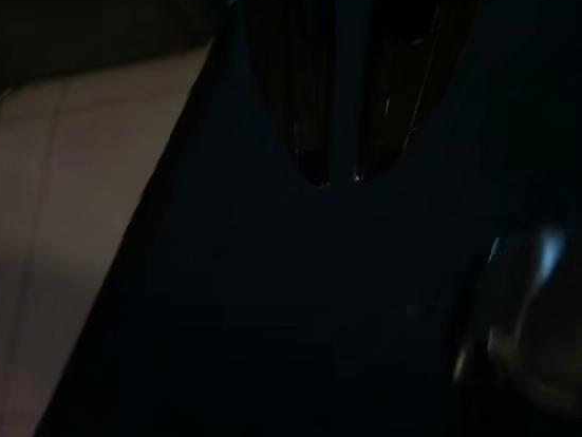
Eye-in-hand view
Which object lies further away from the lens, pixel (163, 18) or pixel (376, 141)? pixel (163, 18)
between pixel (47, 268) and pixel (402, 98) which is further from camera pixel (47, 268)
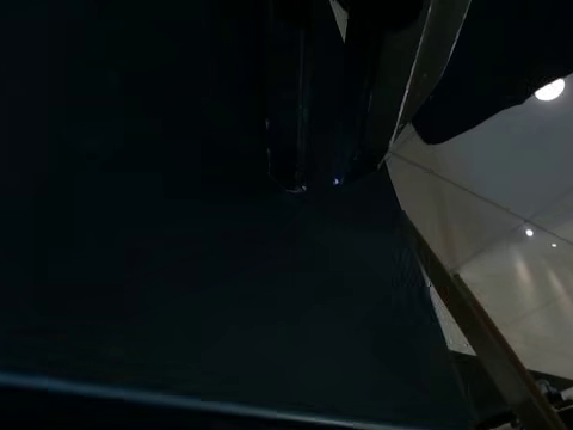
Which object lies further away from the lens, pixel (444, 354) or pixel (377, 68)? pixel (444, 354)
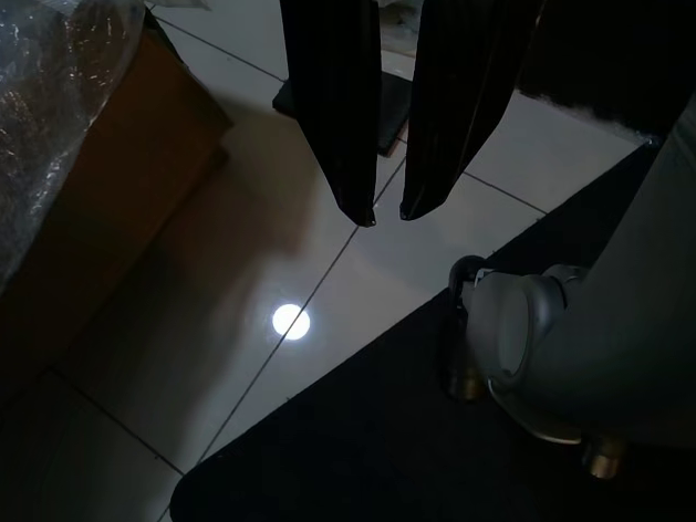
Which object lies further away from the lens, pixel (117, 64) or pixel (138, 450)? pixel (138, 450)
